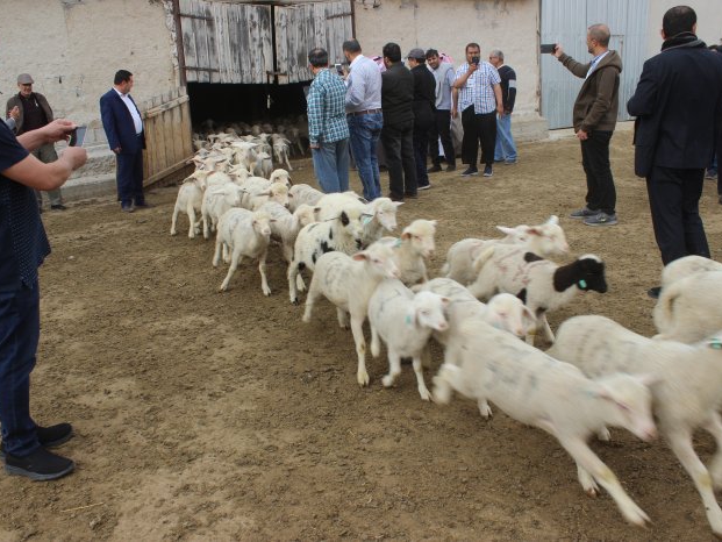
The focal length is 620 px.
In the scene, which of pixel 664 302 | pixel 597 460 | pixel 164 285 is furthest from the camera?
pixel 164 285

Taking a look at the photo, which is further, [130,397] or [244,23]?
[244,23]

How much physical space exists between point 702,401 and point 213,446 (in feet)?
9.13

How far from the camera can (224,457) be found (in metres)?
3.77

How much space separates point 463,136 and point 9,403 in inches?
415

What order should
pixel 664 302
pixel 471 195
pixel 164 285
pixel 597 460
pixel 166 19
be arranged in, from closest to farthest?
1. pixel 597 460
2. pixel 664 302
3. pixel 164 285
4. pixel 471 195
5. pixel 166 19

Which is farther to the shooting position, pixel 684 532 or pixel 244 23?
pixel 244 23

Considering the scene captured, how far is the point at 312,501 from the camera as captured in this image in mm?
3330

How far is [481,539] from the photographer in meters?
3.00

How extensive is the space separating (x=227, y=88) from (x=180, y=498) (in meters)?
18.0

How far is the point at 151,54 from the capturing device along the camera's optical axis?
481 inches

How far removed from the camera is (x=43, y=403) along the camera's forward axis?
4518 mm

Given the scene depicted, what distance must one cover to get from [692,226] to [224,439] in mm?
4396

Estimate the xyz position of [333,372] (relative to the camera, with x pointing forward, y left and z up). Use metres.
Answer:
(4.77, 0.22, -0.79)

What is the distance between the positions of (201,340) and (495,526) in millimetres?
3254

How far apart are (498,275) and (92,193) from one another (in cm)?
953

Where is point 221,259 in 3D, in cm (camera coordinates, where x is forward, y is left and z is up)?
(773, 175, 14)

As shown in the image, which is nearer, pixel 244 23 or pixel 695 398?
pixel 695 398

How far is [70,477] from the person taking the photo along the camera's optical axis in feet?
12.0

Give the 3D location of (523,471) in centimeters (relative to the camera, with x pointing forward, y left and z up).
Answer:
(349, -92, -114)

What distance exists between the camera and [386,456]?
3689 mm

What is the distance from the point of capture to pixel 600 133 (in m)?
7.61

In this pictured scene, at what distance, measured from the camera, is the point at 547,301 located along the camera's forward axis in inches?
184
